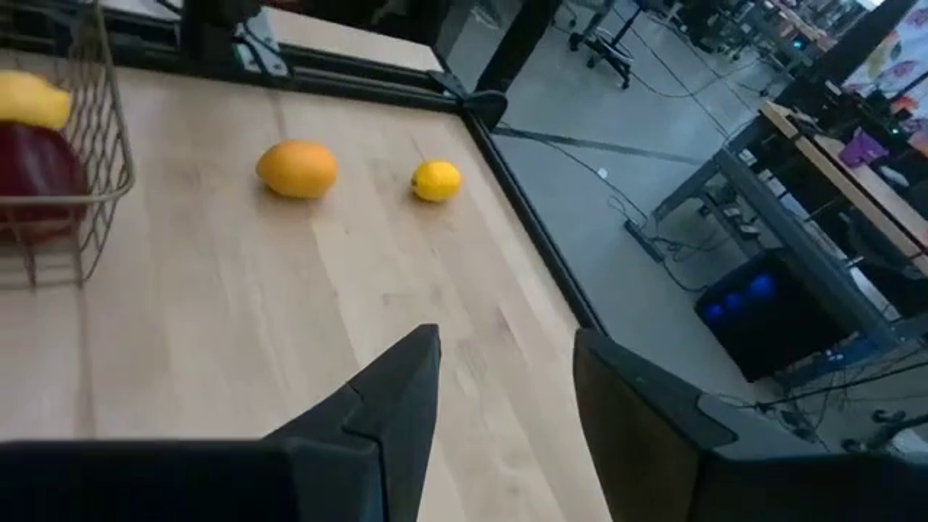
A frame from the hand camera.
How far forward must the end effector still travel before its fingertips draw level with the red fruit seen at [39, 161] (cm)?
around 23.3 cm

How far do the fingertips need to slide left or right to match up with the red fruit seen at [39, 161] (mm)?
312 mm left

